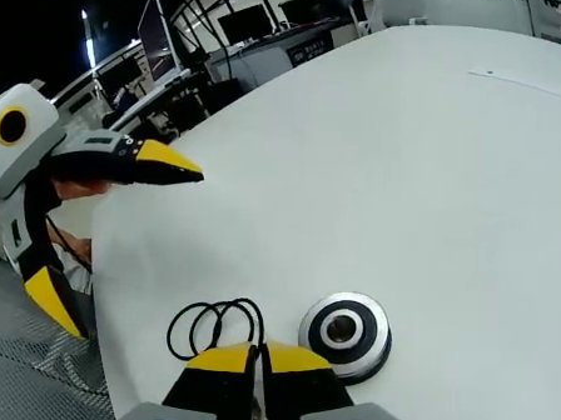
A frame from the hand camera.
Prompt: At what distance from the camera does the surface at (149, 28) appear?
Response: 53 cm

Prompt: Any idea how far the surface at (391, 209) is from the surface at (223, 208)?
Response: 15 cm

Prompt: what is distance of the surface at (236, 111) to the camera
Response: 50 cm

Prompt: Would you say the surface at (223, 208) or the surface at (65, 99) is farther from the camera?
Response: The surface at (65, 99)

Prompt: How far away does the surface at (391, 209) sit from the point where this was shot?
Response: 17 cm

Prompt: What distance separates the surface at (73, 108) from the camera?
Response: 376 cm

